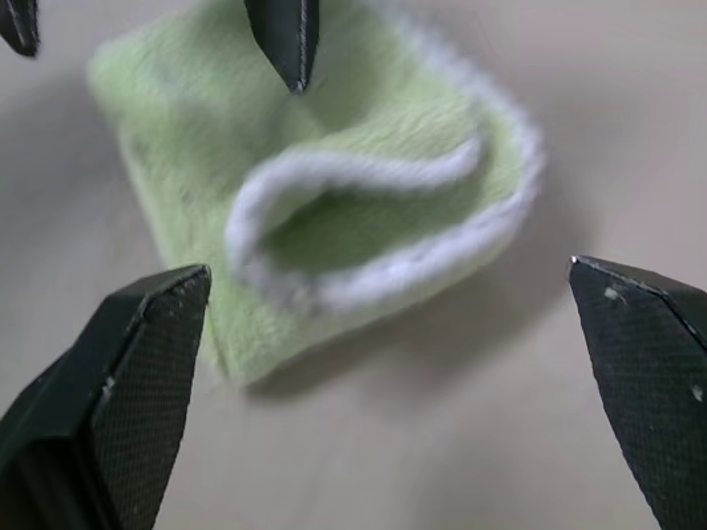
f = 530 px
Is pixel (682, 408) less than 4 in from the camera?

yes

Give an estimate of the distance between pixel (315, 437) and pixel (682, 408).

~4.8 in

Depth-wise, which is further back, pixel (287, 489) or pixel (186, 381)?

pixel (287, 489)

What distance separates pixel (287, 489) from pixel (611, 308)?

~4.7 in

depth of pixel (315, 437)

~6.8 in

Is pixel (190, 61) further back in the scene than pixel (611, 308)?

yes

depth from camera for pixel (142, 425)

~2.8 in

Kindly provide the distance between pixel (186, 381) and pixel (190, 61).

~5.6 in

